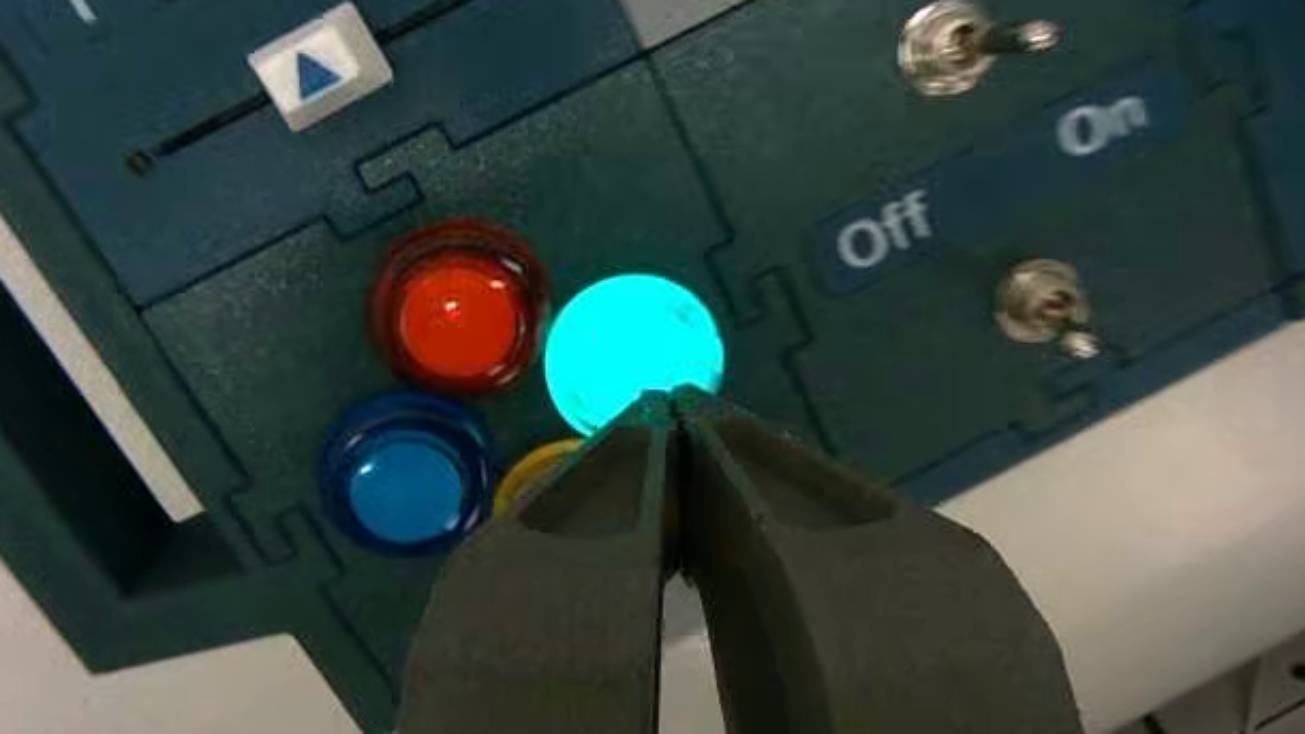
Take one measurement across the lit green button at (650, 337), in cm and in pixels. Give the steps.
True size ≈ 3.3 cm
Endpoints: (544, 375), (711, 316)
Size in the image = √((711 − 544)² + (375 − 316)²) = 177 px
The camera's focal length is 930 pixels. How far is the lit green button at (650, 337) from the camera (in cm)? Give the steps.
Distance = focal length × true size / size in the image = 930 × 3.3 / 177 = 17.3 cm
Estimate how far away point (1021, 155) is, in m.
0.174
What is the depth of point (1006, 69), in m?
0.170
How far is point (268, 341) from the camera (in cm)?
16.5
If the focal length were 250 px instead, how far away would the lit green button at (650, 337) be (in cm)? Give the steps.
Distance = focal length × true size / size in the image = 250 × 3.3 / 177 = 4.7 cm
